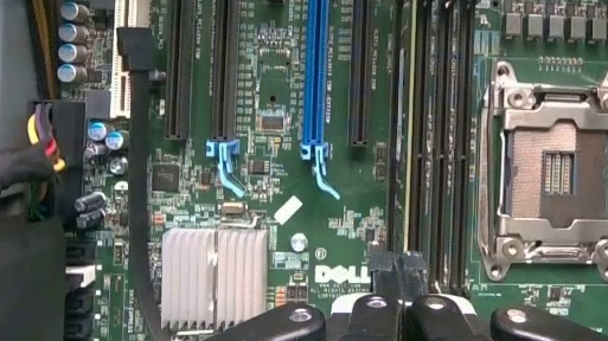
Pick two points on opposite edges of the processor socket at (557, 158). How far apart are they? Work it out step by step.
Real size ~ 8.3 cm
Opposite edges: (556, 262), (558, 86)
Apparent size = sqrt((558 - 556)**2 + (262 - 86)**2) = 176 px
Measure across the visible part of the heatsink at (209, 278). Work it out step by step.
Real size ~ 4.4 cm
Opposite edges: (162, 278), (266, 278)
Apparent size = 266 - 162 = 104 px
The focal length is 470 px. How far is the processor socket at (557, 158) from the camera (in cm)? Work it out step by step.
Distance from the camera = focal length * real size / apparent size = 470 * 8.3 / 176 = 22.2 cm
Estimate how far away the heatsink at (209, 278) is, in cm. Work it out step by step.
Distance from the camera = focal length * real size / apparent size = 470 * 4.4 / 104 = 19.9 cm
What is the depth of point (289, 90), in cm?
21.6
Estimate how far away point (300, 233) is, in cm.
21.5
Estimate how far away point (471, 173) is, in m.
0.220
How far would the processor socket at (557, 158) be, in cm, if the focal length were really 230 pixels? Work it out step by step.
Distance from the camera = focal length * real size / apparent size = 230 * 8.3 / 176 = 10.8 cm
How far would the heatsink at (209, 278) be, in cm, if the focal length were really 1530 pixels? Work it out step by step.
Distance from the camera = focal length * real size / apparent size = 1530 * 4.4 / 104 = 64.7 cm
